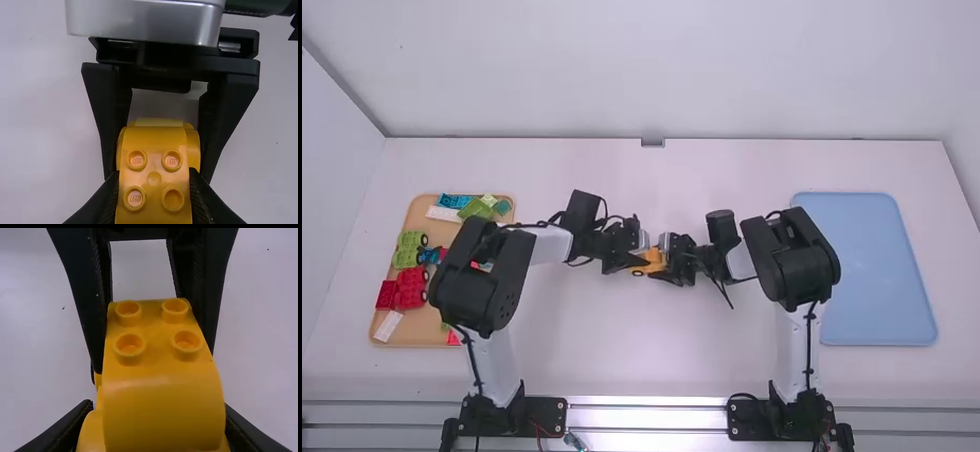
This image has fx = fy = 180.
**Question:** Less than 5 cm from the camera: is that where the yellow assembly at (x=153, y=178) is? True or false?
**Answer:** False

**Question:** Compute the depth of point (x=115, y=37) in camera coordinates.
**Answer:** 6.2 cm

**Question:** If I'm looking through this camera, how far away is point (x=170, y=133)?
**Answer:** 9.3 cm

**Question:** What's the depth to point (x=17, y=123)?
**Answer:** 16.7 cm

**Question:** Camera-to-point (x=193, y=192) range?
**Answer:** 7.4 cm

